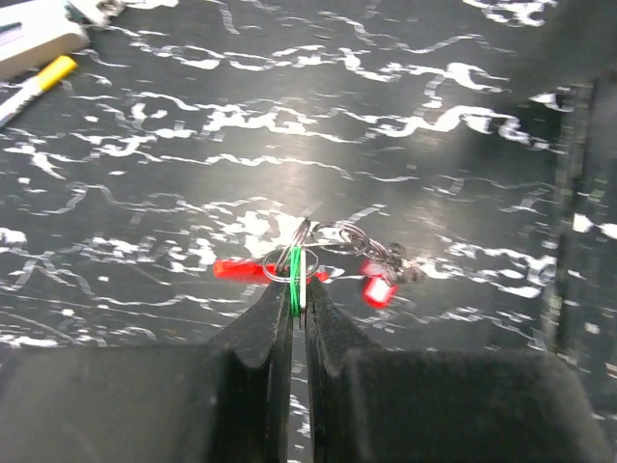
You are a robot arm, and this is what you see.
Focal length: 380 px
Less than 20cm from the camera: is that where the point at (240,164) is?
no
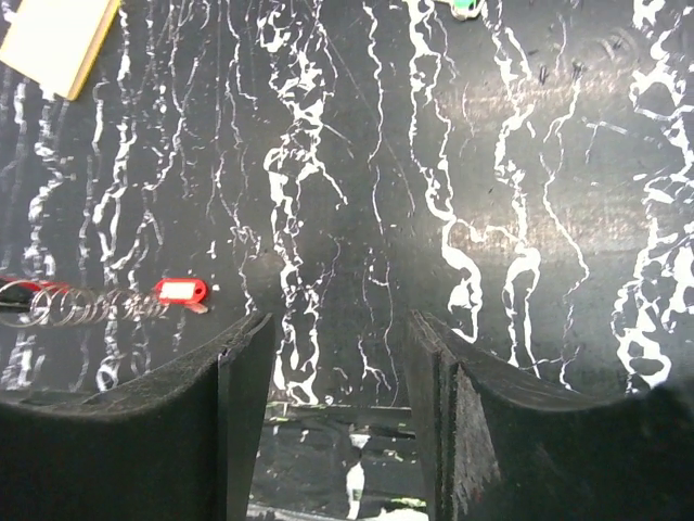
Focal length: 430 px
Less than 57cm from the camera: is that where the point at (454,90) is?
yes
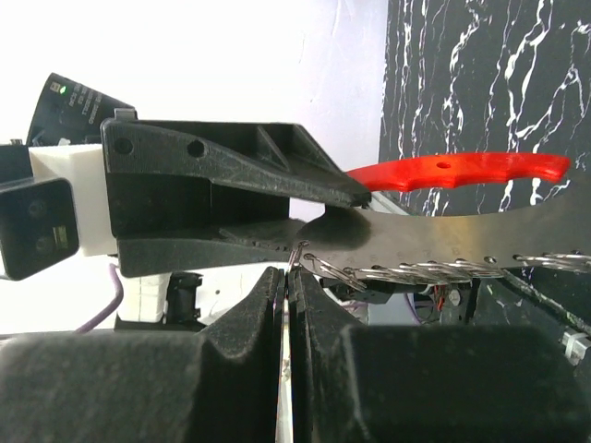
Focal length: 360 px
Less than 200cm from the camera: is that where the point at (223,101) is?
yes
